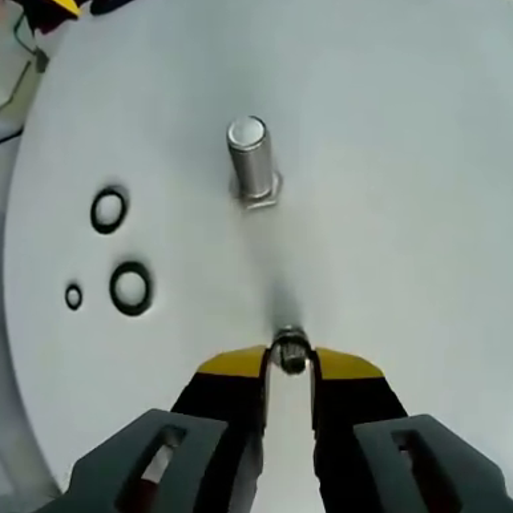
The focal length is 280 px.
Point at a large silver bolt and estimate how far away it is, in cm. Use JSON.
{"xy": [258, 182], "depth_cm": 14.8}
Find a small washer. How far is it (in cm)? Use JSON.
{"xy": [130, 267], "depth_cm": 16.5}
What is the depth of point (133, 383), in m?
0.14
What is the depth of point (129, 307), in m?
0.16
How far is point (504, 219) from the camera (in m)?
0.18
